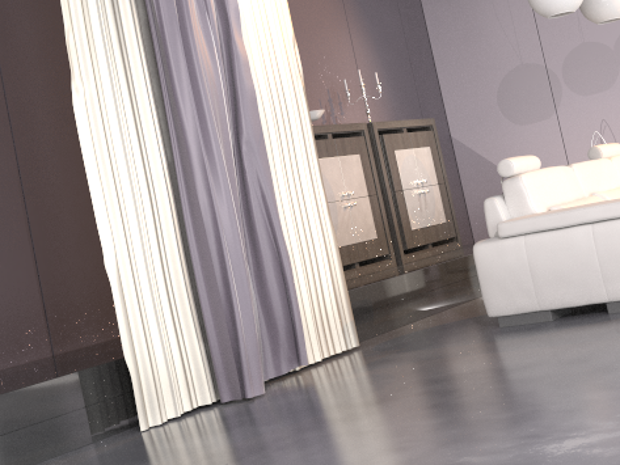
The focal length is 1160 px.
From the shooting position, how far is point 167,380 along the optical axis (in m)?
5.03

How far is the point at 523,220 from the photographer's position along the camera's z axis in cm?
601

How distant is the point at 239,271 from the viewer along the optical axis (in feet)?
17.3

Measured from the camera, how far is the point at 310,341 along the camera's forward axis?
19.8ft

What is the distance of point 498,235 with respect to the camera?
240 inches

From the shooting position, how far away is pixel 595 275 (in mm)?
5841

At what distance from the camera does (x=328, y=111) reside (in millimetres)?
8959

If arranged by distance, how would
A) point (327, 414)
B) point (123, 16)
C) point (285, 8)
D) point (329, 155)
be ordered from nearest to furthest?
point (327, 414), point (123, 16), point (285, 8), point (329, 155)

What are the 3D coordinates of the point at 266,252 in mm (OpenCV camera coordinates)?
(-212, 94, 5640)

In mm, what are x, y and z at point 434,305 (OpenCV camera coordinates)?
(789, 464, 7625)

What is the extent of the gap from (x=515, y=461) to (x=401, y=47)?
7.47 metres

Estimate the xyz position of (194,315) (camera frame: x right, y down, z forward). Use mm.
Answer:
(-523, 372, 5266)

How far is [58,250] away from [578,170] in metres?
3.06

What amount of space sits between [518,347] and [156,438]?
1.68 m

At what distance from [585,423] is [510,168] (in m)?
3.14

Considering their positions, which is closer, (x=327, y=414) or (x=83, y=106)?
(x=327, y=414)

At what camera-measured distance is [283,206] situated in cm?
606

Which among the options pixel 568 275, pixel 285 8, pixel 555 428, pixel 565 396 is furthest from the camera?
pixel 285 8

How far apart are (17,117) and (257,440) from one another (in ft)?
9.11

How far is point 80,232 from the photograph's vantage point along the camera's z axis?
6405 millimetres

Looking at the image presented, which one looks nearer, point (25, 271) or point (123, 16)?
point (123, 16)

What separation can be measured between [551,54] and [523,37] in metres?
0.29

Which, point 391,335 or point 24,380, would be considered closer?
point 24,380
